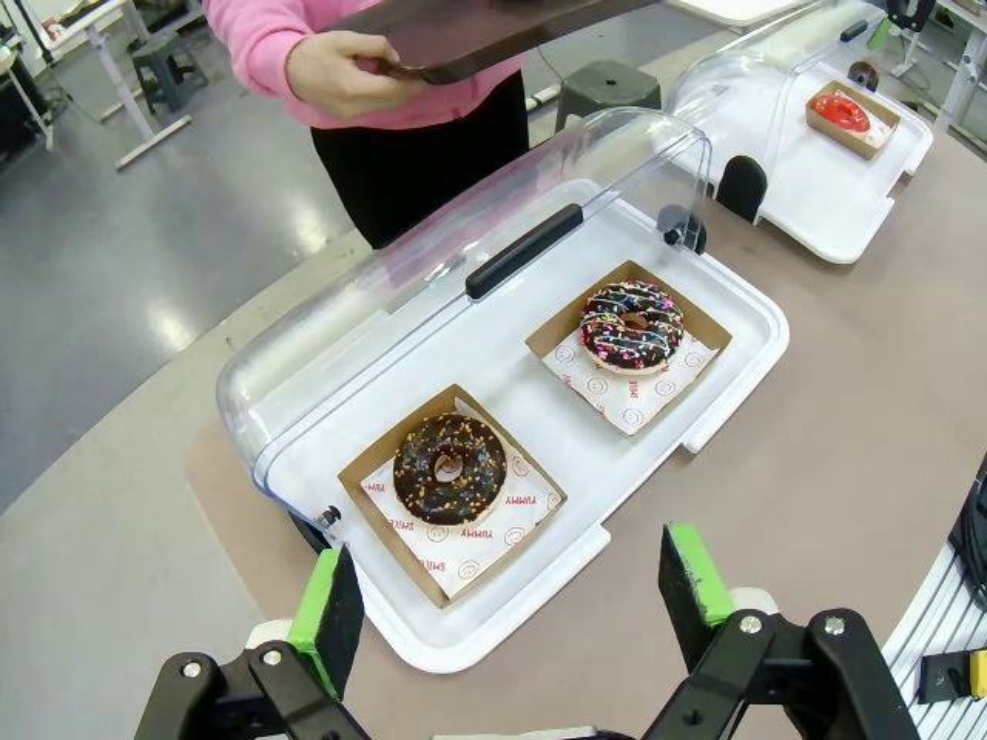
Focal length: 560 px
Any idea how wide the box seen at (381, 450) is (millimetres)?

136 millimetres

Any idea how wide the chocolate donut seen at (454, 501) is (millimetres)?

87 millimetres

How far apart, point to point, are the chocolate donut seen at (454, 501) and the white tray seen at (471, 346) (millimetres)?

163 millimetres

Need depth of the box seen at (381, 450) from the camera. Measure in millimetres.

463 millimetres

